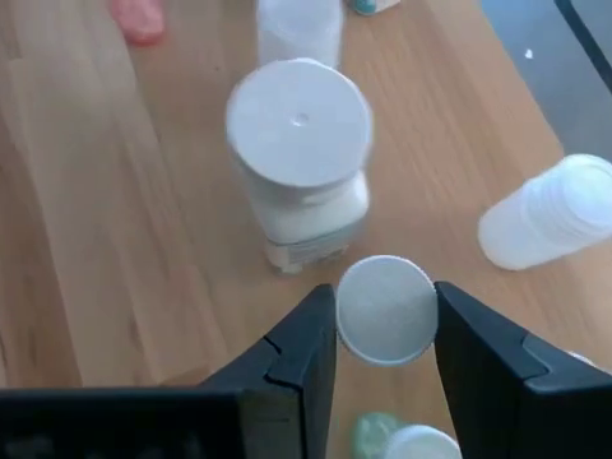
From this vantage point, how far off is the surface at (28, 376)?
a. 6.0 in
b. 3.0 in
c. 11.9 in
c.

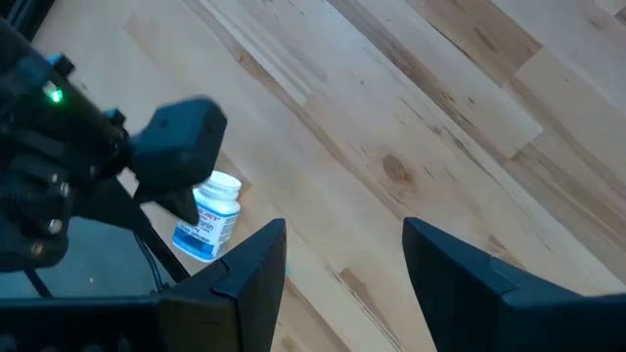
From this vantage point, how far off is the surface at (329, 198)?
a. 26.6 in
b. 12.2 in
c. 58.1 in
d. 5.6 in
b.

